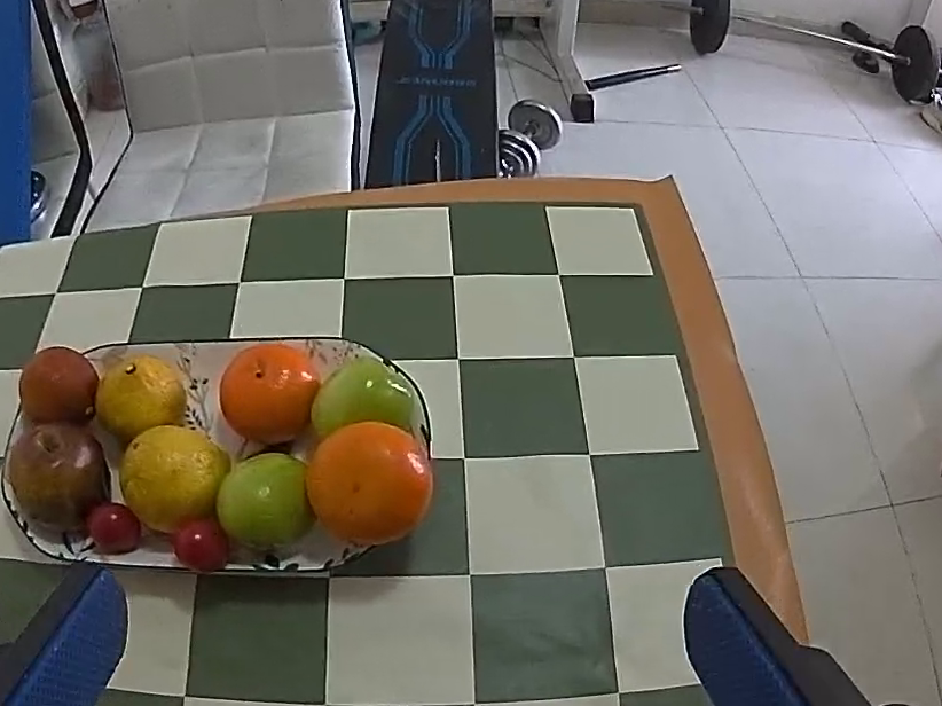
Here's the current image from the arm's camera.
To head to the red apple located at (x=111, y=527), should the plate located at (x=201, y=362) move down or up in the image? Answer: down
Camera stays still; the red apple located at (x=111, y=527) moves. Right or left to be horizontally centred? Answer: right
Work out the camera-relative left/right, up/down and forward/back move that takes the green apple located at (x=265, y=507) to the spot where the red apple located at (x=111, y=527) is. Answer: left 0.094 m, down 0.018 m and forward 0.012 m
